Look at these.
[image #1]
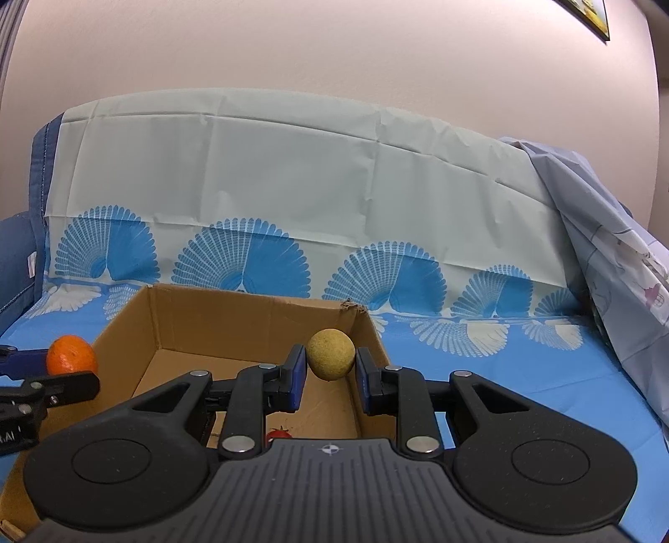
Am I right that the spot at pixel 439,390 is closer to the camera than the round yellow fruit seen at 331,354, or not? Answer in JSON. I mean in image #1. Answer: {"estimate": true}
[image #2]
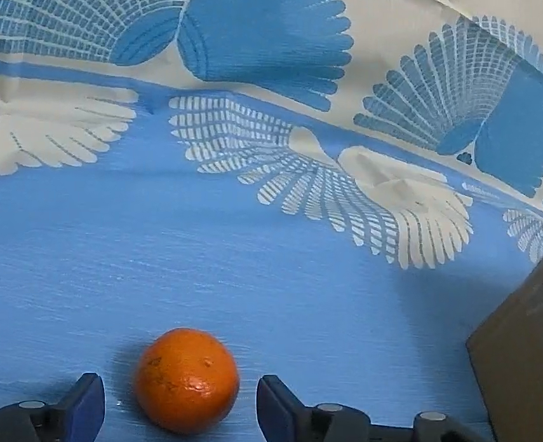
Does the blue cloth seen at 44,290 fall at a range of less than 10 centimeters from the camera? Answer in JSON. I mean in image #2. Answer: {"estimate": false}
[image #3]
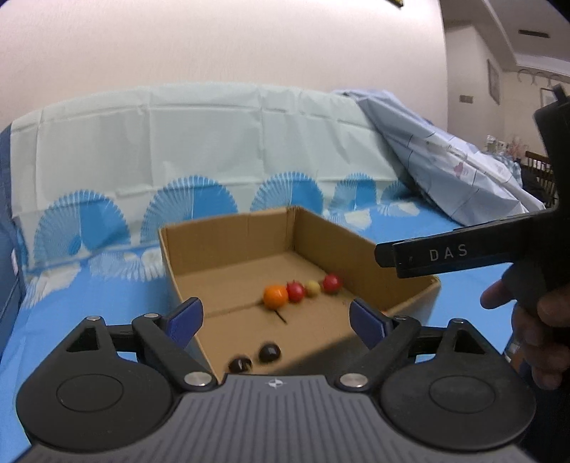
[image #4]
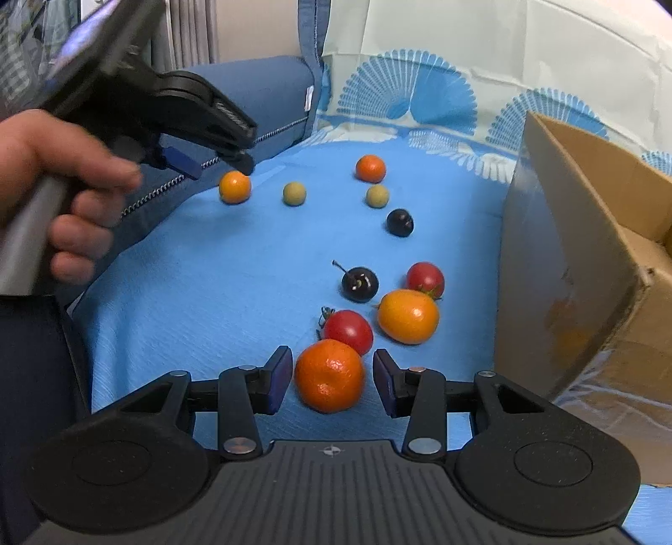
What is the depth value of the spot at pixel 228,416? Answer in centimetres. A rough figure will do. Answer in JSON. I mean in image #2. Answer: {"estimate_cm": 18}
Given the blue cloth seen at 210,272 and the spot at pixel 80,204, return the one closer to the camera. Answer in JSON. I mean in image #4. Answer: {"estimate": "spot at pixel 80,204"}
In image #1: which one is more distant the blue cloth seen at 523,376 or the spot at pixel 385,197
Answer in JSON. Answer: {"estimate": "spot at pixel 385,197"}
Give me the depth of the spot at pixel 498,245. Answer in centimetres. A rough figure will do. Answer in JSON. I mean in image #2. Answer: {"estimate_cm": 38}
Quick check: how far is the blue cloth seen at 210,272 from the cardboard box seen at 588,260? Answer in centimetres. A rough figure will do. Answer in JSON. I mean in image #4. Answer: {"estimate_cm": 27}
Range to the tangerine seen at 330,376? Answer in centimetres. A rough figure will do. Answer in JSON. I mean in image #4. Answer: {"estimate_cm": 14}
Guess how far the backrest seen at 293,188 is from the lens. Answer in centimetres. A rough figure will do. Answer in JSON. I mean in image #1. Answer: {"estimate_cm": 57}
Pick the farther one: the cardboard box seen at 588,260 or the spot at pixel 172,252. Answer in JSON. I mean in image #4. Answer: {"estimate": "spot at pixel 172,252"}
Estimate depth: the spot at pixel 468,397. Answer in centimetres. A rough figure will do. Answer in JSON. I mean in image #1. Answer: {"estimate_cm": 8}
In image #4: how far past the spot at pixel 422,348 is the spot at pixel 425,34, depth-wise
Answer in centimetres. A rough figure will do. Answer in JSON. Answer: {"estimate_cm": 23}
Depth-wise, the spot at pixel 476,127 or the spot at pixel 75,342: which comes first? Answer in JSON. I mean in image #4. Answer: {"estimate": "spot at pixel 75,342"}
